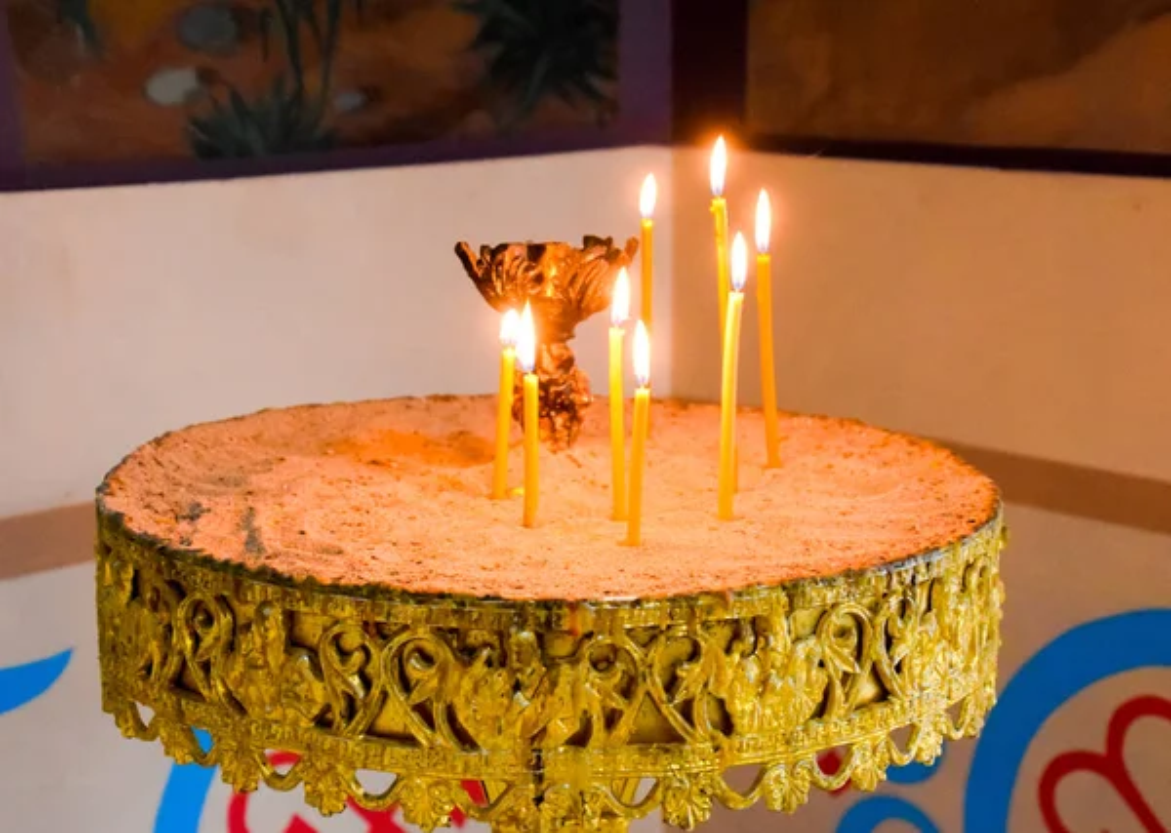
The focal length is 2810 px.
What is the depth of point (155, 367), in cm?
202.4
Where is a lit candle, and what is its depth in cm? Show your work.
Pixel: (730, 379)
Endpoints: (725, 519), (738, 233)
Apparent span = sqrt((738 - 725)**2 + (519 - 233)**2) = 286 px
Actual span ~ 16.8 cm
Distance from the camera = focal length * actual span / apparent span = 2810 * 16.8 / 286 = 165.1 cm
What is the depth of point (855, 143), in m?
2.19
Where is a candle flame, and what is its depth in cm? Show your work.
Pixel: (527, 340)
Endpoints: (525, 301), (527, 371)
Apparent span = sqrt((527 - 525)**2 + (371 - 301)**2) = 70 px
Actual span ~ 4.0 cm
Distance from the camera = focal length * actual span / apparent span = 2810 * 4.0 / 70 = 160.6 cm
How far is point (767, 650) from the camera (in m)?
1.48
